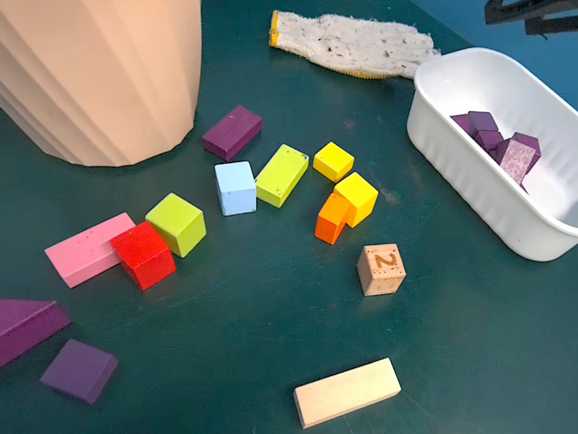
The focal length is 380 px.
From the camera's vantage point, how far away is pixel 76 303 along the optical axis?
0.29m

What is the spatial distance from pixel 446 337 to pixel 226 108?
1.003 feet

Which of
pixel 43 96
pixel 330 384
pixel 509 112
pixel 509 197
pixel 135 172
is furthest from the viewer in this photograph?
pixel 509 112

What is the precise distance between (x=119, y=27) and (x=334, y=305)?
0.756ft

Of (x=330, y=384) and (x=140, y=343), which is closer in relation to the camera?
(x=330, y=384)

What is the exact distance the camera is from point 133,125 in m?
0.34

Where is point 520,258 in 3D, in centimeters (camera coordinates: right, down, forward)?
(23.3, 3.9, 34.9)

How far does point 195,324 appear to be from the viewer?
0.954 feet

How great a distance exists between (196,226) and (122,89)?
0.340 feet

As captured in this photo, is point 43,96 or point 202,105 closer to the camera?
point 43,96

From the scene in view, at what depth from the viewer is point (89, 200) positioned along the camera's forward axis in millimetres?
346

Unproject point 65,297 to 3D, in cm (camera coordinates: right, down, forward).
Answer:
(-15.5, 5.6, 29.7)

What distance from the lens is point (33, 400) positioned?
25.7cm

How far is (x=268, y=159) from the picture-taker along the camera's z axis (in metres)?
0.39

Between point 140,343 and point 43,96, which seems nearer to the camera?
point 140,343

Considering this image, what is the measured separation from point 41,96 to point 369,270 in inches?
10.13

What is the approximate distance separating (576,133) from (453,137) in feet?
0.54

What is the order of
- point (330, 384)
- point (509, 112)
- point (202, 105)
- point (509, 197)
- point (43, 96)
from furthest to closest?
point (509, 112), point (202, 105), point (509, 197), point (43, 96), point (330, 384)

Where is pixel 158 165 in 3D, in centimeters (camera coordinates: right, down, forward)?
(-11.3, -4.1, 37.5)

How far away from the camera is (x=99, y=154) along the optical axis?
1.155 feet

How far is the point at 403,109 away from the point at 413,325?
264mm

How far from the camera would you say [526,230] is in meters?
0.33

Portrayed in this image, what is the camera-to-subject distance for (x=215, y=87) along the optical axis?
17.45 inches
